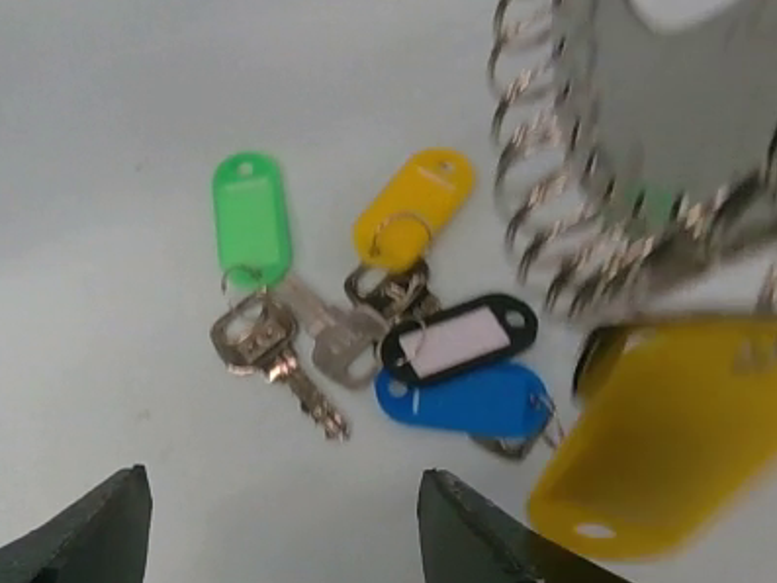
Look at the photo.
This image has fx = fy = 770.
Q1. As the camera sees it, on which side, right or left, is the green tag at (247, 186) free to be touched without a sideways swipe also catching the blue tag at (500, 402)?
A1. Left.

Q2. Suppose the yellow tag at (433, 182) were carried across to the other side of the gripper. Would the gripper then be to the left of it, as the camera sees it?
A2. No.

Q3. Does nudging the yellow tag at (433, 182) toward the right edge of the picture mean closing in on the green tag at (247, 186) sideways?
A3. No.

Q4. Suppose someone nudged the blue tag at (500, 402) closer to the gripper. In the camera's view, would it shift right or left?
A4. Left.

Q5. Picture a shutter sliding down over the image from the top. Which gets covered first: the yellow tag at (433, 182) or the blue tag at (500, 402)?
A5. The yellow tag.

